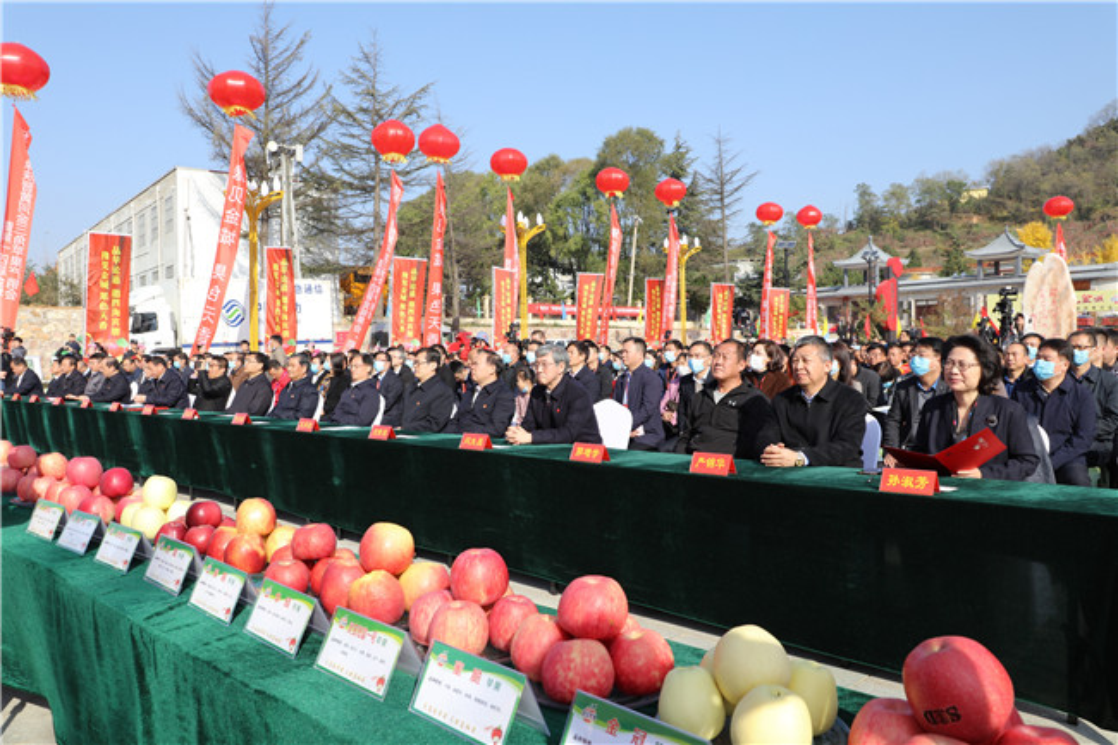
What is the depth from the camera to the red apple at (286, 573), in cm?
222.5
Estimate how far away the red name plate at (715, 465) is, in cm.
360.4
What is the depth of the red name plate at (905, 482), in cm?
299.3
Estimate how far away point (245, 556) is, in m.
2.504
